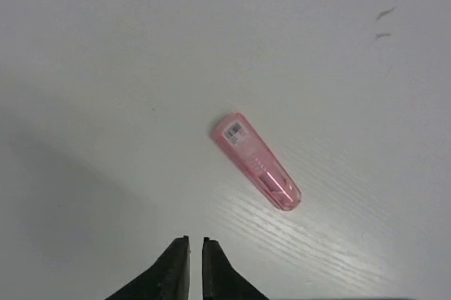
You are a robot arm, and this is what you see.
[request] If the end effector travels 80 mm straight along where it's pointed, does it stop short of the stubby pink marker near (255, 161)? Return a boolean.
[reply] True
